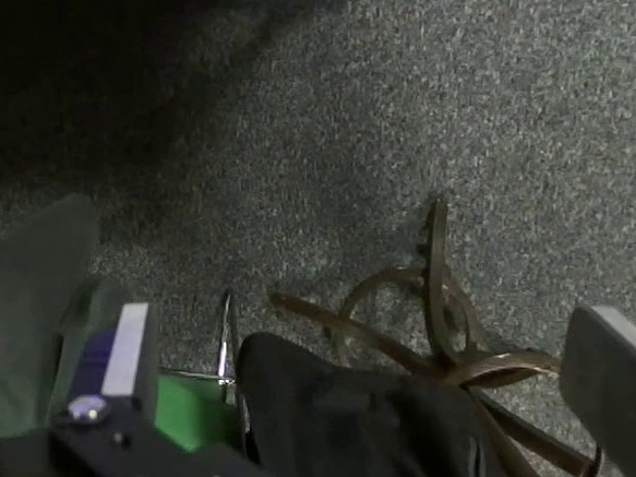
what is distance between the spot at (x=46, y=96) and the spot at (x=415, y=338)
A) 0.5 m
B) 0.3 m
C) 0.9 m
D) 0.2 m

C

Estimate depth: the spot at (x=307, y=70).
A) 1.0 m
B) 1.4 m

B

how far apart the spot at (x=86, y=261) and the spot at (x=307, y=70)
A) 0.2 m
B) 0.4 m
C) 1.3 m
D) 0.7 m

D

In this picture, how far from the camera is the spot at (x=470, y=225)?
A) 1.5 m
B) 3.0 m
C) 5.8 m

A

